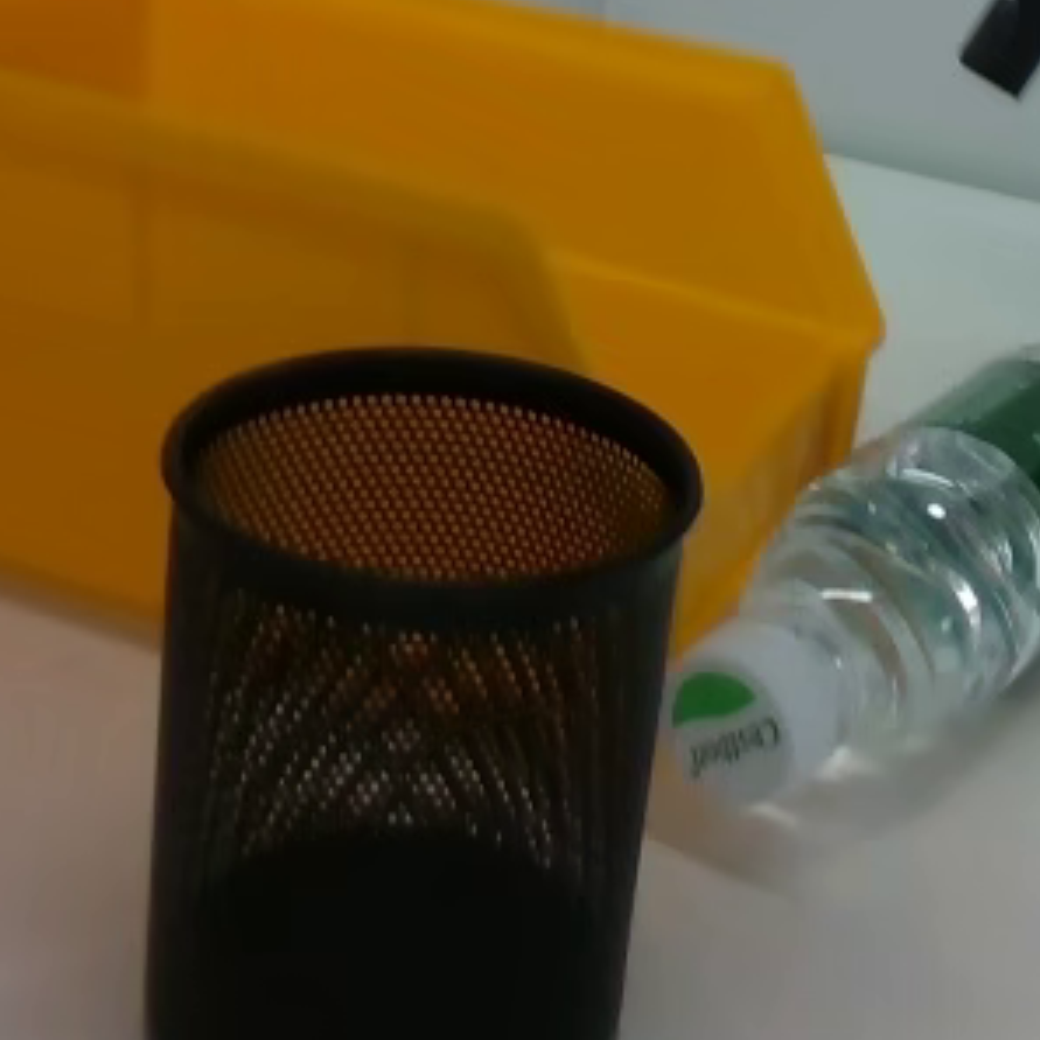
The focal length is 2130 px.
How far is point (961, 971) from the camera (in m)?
0.393
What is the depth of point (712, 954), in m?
0.388
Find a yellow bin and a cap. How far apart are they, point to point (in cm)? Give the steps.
Yellow bin: at (145, 162), depth ~ 42.5 cm
Cap: at (751, 723), depth ~ 39.7 cm
Gap across the image ~ 16.0 cm
Depth gap = 42.5 - 39.7 = 2.8 cm
Total distance = sqrt(gap across the image**2 + depth gap**2) = sqrt(16.0**2 + 2.8**2) = 16.2 cm
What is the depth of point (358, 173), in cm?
40.6
